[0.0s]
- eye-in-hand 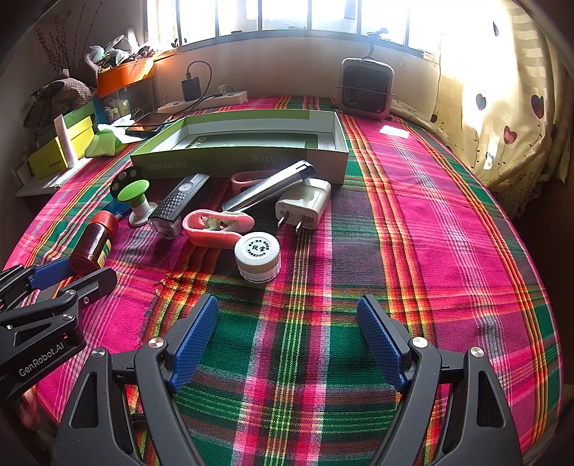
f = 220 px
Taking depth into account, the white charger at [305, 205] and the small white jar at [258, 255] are 5.2 centimeters apart.
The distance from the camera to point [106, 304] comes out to 11.5 centimeters.
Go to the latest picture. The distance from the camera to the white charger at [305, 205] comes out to 15.3 centimeters.
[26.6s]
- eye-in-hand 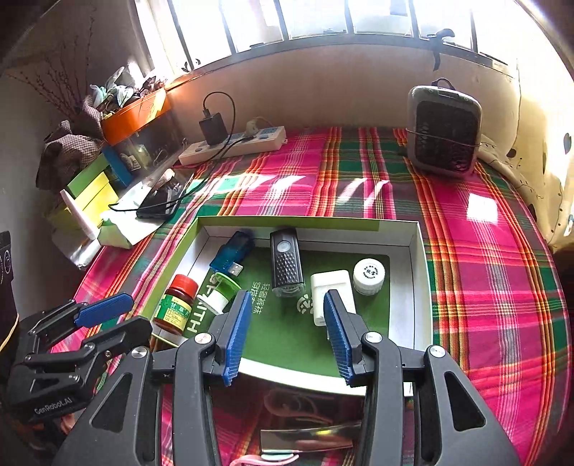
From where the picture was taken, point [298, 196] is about 29.2 centimeters away.
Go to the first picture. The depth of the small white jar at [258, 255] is 12.5 centimeters.
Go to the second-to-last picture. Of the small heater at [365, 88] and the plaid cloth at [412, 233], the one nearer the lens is the plaid cloth.
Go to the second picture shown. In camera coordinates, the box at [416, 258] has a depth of 17.1 centimeters.
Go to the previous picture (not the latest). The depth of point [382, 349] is 7.6 centimeters.
